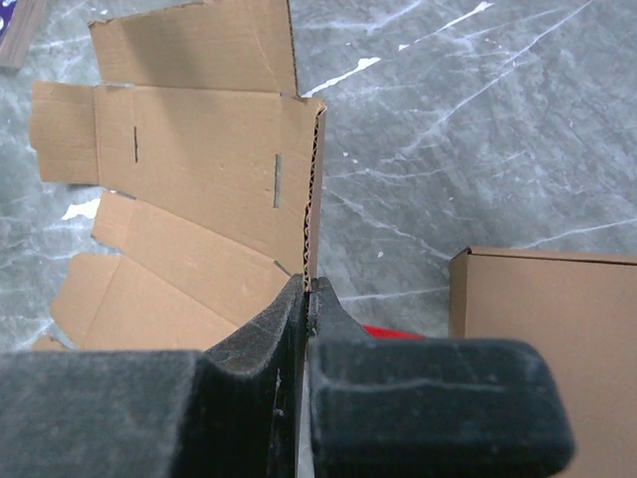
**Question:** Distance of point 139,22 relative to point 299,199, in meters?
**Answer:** Roughly 0.184 m

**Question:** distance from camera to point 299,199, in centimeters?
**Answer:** Roughly 19.6 cm

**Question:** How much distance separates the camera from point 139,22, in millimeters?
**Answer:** Roughly 265 mm

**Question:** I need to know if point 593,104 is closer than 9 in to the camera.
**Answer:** Nope

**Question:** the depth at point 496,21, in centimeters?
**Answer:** Roughly 35.6 cm

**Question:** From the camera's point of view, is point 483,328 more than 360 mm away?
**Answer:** Nope

